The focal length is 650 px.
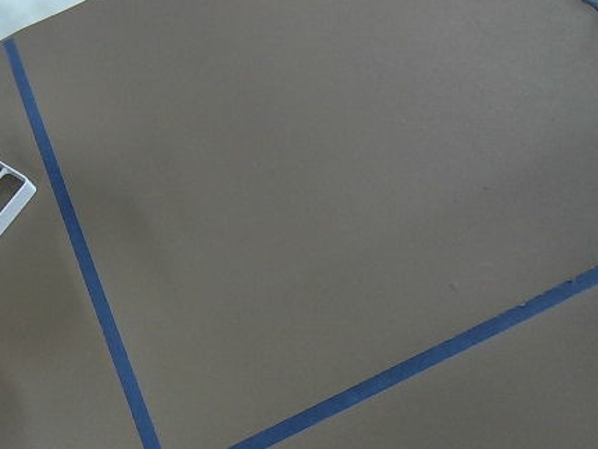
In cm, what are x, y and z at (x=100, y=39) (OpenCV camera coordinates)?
(-16.2, -15.1, 52.7)

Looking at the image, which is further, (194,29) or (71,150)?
(194,29)

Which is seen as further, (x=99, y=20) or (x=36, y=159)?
(x=99, y=20)

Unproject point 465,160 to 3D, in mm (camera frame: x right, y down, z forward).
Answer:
(109, -42, 440)

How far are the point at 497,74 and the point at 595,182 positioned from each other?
0.103 m

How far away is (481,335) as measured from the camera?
385 millimetres

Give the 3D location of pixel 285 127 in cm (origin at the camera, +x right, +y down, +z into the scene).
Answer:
(-1.0, -6.9, 46.8)

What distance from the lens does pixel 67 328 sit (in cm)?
41.6

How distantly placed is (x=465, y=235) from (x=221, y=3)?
274 mm

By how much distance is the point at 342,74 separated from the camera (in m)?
0.483

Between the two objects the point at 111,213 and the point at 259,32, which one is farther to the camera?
the point at 259,32

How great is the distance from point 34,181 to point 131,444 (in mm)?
213

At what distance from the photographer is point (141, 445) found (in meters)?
0.376

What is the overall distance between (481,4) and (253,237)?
245 millimetres

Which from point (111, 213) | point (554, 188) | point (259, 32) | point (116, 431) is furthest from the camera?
point (259, 32)

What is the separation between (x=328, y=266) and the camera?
1.366ft

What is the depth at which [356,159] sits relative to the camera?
450 millimetres

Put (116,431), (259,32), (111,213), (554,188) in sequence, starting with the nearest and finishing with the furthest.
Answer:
1. (116,431)
2. (554,188)
3. (111,213)
4. (259,32)

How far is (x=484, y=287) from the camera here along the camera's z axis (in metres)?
0.399

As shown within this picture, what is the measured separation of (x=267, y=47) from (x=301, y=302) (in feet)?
0.686

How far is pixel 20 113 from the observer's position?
0.503 meters

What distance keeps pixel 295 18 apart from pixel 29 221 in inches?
9.98

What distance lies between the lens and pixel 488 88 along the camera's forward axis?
1.521ft
